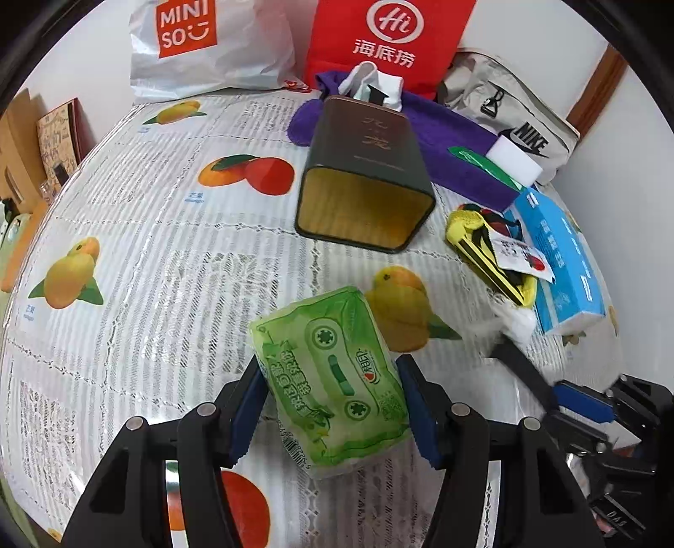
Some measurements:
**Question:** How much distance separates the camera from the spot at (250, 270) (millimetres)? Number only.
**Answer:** 156

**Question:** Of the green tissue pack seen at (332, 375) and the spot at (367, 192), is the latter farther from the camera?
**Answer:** yes

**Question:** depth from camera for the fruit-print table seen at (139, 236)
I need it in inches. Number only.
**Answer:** 5.8

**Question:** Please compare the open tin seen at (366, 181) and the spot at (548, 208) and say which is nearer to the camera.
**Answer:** open tin seen at (366, 181)

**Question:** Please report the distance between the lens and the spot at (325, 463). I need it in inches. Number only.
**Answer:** 3.5

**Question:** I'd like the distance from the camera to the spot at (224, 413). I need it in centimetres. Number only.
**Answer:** 7.5

